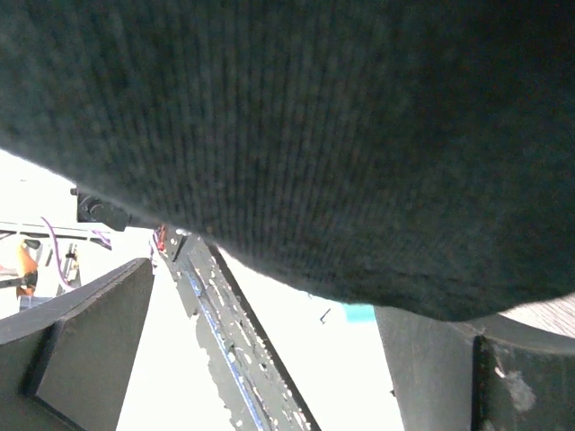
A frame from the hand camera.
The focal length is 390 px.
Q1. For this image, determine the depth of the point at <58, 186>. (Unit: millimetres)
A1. Estimated at 528 millimetres.

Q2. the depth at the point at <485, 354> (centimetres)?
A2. It's roughly 7.4 centimetres from the lens.

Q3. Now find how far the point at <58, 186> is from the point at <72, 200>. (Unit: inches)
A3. I'd say 1.0 inches.

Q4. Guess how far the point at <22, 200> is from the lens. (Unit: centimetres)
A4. 52.1 centimetres or so.

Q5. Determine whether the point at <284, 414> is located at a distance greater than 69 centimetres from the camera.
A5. No

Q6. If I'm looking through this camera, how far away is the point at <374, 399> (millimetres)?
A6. 284 millimetres.

